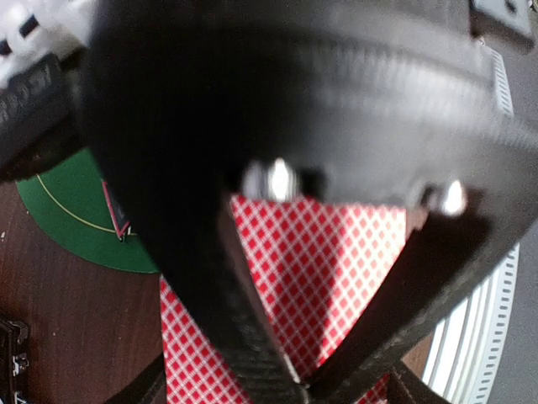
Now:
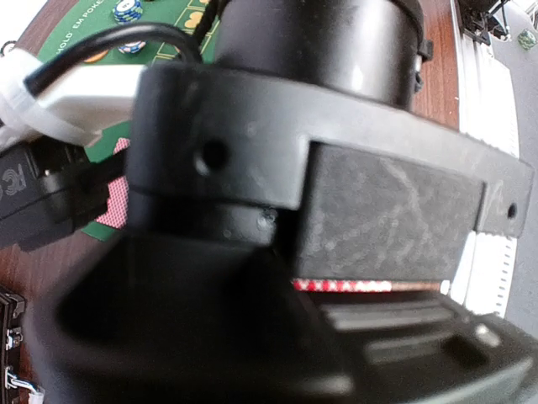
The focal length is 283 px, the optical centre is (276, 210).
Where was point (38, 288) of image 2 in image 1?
[39, 311]
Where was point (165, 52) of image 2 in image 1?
hidden
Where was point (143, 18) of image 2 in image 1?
hidden
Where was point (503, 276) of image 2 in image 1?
[508, 270]
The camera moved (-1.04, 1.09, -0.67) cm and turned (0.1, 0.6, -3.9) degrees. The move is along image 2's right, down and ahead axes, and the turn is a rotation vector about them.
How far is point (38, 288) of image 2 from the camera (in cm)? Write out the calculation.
Same point in image 1: (39, 311)
Lens distortion: too large to triangulate
Depth by eye ~ 23.3 cm
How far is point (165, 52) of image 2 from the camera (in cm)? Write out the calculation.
Same point in image 1: hidden, so can't triangulate
Depth by eye ~ 28.6 cm
